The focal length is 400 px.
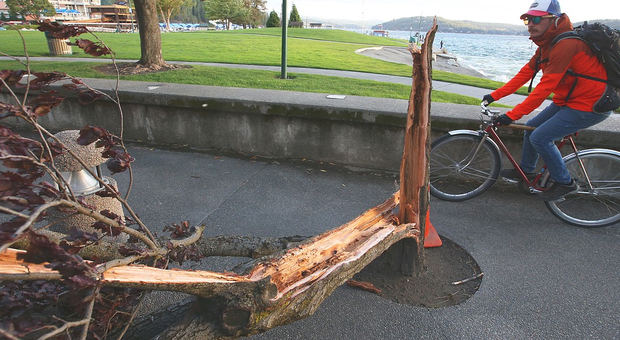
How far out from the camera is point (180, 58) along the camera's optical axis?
529 inches

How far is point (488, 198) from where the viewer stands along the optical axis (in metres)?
4.95

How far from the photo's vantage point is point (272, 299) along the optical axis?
7.20 ft

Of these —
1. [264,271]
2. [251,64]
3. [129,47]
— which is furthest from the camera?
[129,47]

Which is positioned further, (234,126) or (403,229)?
(234,126)

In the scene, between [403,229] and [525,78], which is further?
[525,78]

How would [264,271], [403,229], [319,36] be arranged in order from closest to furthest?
[264,271] → [403,229] → [319,36]

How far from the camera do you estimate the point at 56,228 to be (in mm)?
3766

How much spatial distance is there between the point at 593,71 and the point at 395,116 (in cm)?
220

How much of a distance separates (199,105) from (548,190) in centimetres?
477

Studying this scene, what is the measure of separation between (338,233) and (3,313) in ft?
6.54

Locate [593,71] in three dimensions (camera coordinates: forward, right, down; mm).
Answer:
(3701, 2656, -923)

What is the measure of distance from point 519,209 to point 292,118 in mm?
3196

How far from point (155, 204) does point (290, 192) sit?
5.14ft

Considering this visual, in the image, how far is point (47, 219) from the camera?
380 centimetres

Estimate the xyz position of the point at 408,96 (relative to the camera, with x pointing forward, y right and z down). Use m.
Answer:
(7.82, 1.93, -1.45)

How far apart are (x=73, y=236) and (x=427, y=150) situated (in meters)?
2.55

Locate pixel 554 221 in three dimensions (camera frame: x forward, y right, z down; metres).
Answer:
(4.41, 2.71, 0.57)

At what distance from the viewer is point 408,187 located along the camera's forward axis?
330 cm

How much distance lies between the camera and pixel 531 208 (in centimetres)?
469

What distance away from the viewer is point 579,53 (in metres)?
3.65

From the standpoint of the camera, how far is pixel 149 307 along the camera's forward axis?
3.05 metres

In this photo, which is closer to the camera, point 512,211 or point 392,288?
point 392,288
